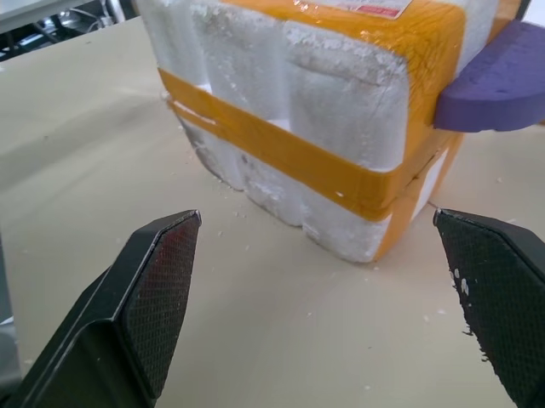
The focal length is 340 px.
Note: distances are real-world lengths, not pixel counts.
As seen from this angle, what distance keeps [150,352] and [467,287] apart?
7.7cm

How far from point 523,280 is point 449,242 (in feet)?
0.095

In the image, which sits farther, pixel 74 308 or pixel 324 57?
pixel 324 57

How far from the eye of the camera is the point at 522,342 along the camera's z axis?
6.5cm

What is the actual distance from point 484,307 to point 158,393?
7.5 cm

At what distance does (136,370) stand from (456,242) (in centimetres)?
8.3

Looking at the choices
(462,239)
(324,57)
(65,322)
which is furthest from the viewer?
(324,57)

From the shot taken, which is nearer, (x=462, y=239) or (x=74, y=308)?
(x=74, y=308)

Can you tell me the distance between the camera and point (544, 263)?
0.212ft

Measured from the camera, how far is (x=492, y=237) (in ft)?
0.247

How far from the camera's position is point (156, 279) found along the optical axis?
0.228ft

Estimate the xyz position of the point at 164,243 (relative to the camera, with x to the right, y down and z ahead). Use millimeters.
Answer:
(-24, 9, 76)

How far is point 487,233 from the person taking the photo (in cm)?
7.7

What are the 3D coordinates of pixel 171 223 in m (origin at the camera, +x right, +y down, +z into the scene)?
(-0.025, 0.005, 0.086)

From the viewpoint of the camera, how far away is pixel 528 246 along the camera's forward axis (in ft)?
0.228

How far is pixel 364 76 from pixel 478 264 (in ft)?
0.306

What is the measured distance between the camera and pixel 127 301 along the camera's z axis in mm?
60

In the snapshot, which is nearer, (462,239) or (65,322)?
(65,322)

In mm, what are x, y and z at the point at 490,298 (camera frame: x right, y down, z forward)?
(50, 22, 75)

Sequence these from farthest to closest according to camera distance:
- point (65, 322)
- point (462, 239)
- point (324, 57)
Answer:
point (324, 57) > point (462, 239) > point (65, 322)

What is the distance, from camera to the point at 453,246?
0.301 ft

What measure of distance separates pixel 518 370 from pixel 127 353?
7.6 centimetres

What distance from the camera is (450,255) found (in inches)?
3.68
